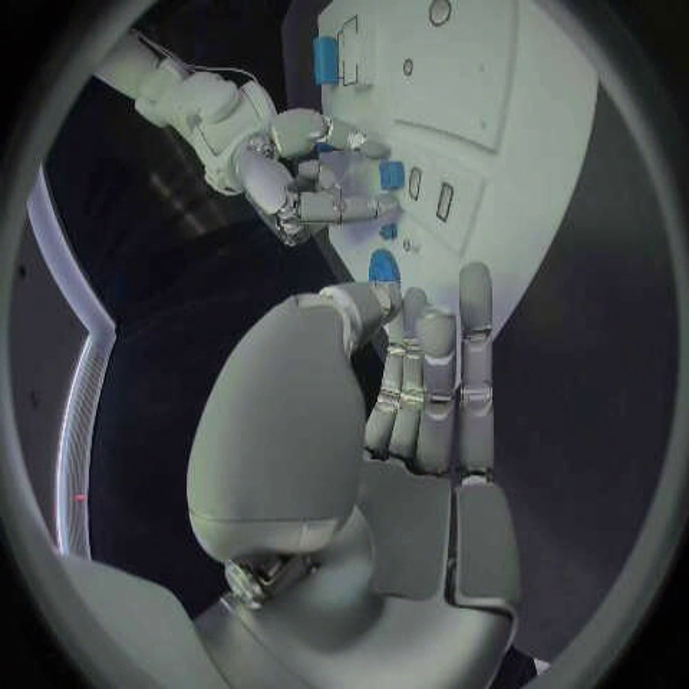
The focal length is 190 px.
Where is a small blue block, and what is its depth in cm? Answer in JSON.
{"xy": [391, 171], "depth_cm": 14.6}
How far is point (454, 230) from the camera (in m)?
0.127
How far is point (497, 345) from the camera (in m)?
0.128
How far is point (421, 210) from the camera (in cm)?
15.1
